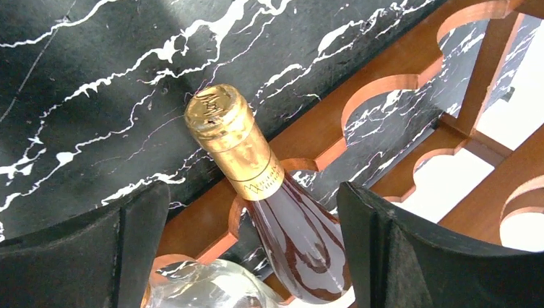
How far back from the lens is the point at (440, 19)?
0.237 meters from the camera.

How far is the point at (165, 95) from me, looking through this camera?
Maybe 0.157 meters.

distance from camera to the point at (317, 25)?
0.188 meters or so.

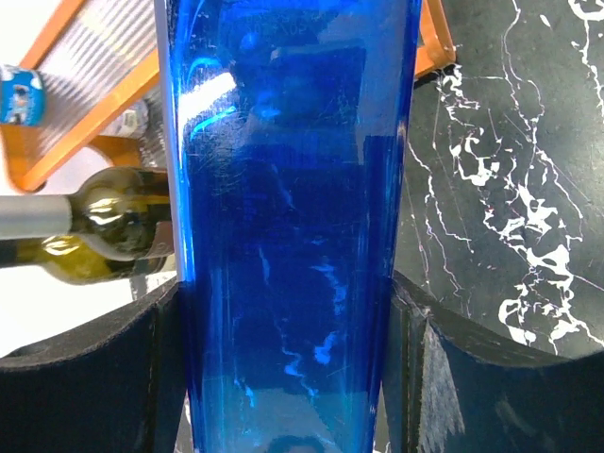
How far back from the lens is the point at (127, 374)?
0.081 meters from the camera.

How far is the point at (599, 276) from me, looking through this camera?
Maybe 0.276 meters.

distance from camera to the point at (75, 224)?
0.283 meters or so.

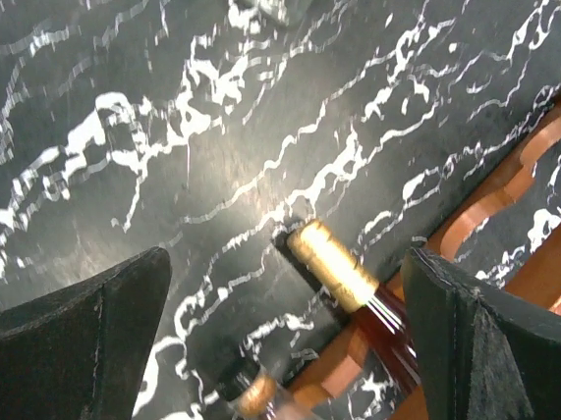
How far back from the lens is the point at (113, 197)?
0.292 meters from the camera.

How far is the point at (466, 321) from me, looking through this camera?
Maybe 0.092 meters.

distance from camera to the point at (457, 25)?
0.339 meters or so.

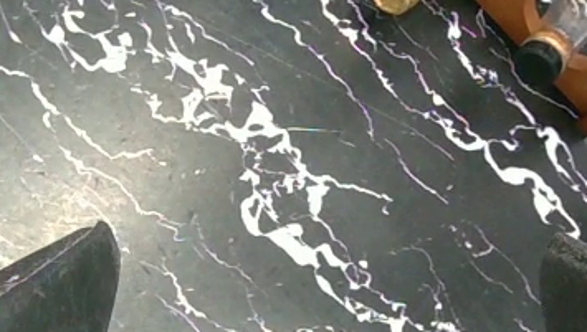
How far back from the lens is the point at (566, 157)?
0.475 meters from the camera.

How far is the point at (47, 42) from me, looking through this camera?
Maybe 0.360 meters.

distance from camera to the point at (78, 167)?
0.347 meters or so.

